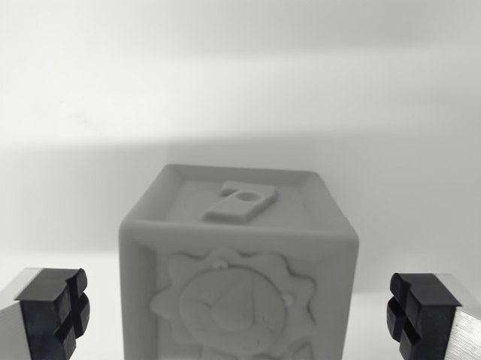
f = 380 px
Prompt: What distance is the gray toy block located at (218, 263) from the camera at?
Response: 3.6 inches

